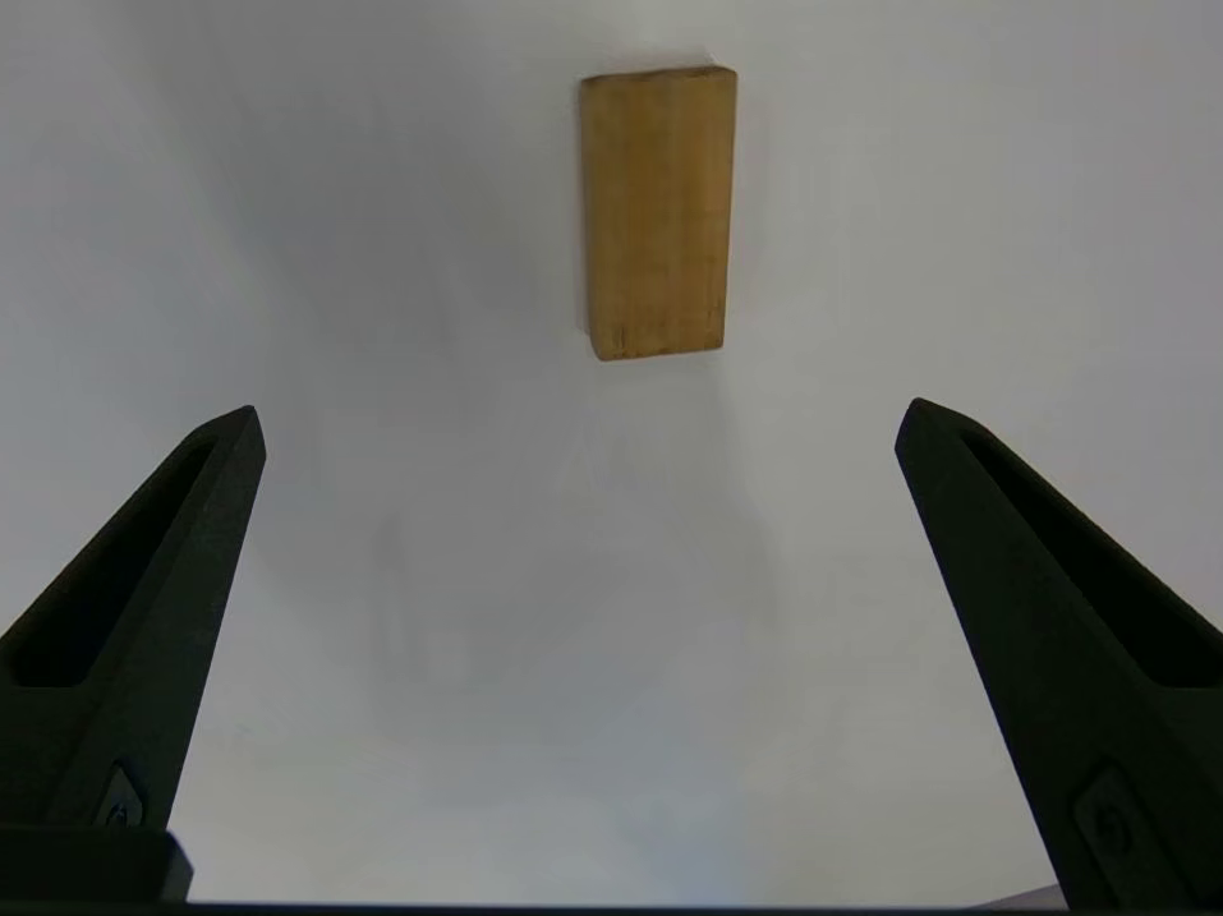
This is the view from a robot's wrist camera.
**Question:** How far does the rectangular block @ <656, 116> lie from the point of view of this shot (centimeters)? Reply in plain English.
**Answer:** The z-distance from the camera to the rectangular block @ <656, 116> is 18.3 cm.

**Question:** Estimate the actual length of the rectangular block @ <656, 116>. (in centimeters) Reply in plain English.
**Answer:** Along its longest axis, the rectangular block @ <656, 116> measures 6.6 cm.

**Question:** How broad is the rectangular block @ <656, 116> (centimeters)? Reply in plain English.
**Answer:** The span of the rectangular block @ <656, 116> from edge to edge is 3.4 cm.

